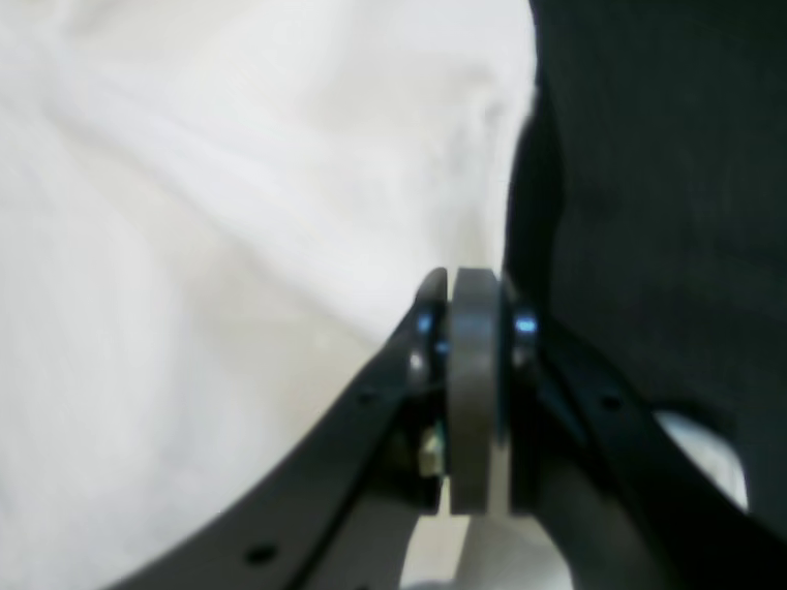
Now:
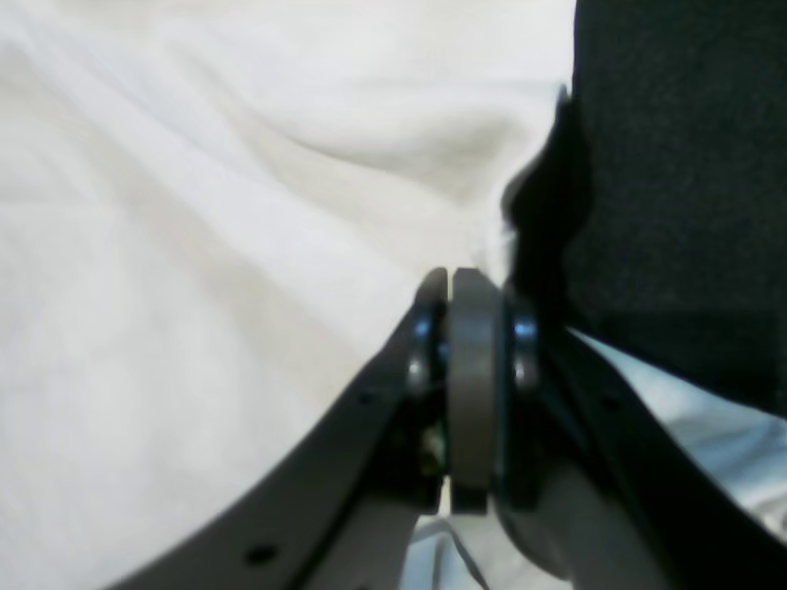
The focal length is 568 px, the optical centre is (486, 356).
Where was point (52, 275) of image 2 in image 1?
[27, 272]
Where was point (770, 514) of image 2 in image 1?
hidden
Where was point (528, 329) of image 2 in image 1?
on the gripper
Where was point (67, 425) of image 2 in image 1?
[25, 413]
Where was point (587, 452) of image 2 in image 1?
on the gripper
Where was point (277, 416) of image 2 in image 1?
[226, 410]
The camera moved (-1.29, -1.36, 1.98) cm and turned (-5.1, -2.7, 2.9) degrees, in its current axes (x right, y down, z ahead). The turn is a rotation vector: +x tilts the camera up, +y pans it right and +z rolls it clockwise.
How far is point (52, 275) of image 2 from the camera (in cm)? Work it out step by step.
Same point in image 1: (27, 272)
Lens distortion: small
With the camera's turn undone = (27, 272) rotated by (5.1, 2.7, -2.9) degrees = (58, 246)
Shift in y = 246 - 275 = -29 px
Pixels from centre = 246 - 356 = -110 px
Depth = (focal length * move down - pixels from centre * move ahead) / shift = (568 * (-1.36) - (-110) * 1.98) / (-29) = (-772.48 - (-217.8)) / (-29) = -554.68 / (-29) = 19.1 cm
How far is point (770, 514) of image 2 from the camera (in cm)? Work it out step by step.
Same point in image 1: hidden, so can't triangulate
Depth by eye ~ 11.6 cm
